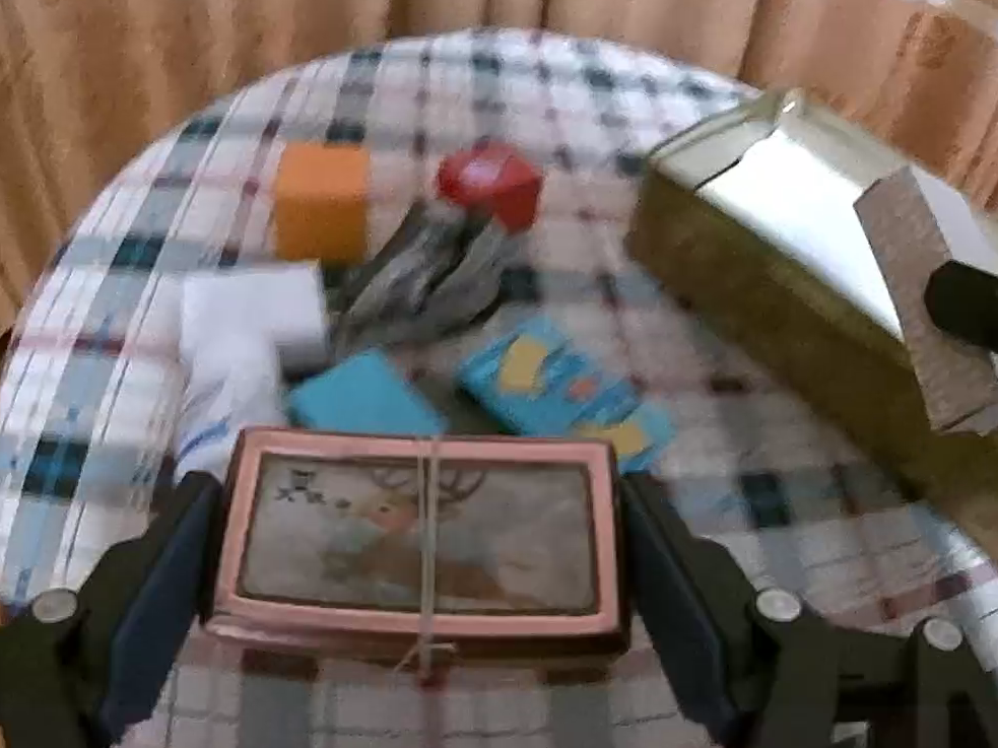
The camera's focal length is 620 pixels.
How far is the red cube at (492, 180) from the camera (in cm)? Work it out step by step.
True size ≈ 4.7 cm
Opposite edges: (444, 157), (538, 202)
Size in pixels = √((538 - 444)² + (202 - 157)²) = 104 px
Distance from the camera = focal length × true size / size in pixels = 620 × 4.7 / 104 = 28.0 cm
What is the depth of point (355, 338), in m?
0.232
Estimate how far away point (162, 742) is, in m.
0.125
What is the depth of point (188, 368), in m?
0.207
